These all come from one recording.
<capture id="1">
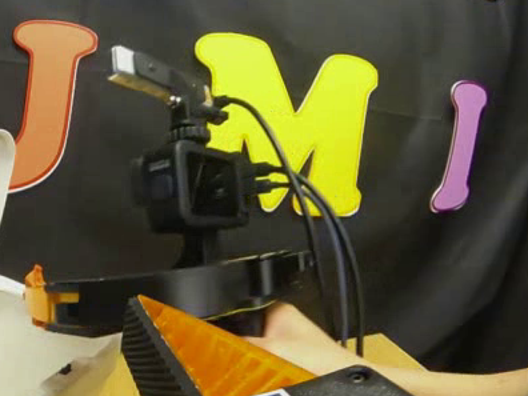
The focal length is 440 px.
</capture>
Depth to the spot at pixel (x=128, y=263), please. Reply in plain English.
It's roughly 60.2cm from the lens.
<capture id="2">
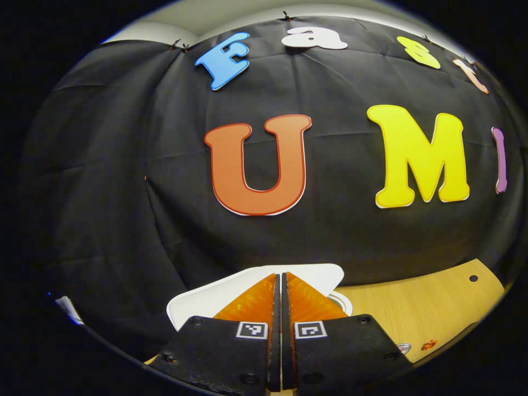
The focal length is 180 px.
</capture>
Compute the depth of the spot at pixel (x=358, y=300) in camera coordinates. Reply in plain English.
40.2cm.
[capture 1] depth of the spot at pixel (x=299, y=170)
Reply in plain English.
Around 66.0cm.
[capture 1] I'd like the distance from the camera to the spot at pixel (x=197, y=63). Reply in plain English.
About 56.8cm.
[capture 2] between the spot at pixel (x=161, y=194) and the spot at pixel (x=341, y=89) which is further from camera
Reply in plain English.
The spot at pixel (x=161, y=194) is farther.
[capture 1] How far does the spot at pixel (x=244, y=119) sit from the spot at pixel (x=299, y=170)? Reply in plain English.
approx 12.6cm
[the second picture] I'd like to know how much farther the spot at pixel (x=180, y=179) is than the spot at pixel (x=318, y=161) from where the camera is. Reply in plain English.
The gap is 10.9cm.
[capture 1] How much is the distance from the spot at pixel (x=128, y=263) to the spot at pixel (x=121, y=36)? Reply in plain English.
Best guess: 37.3cm.
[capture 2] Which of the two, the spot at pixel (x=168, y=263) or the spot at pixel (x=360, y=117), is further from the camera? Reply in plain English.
The spot at pixel (x=168, y=263) sits farther back.
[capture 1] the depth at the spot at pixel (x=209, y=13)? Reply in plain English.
56.7cm or so.
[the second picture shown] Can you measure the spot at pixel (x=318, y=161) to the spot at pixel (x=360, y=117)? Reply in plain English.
About 16.6cm apart.
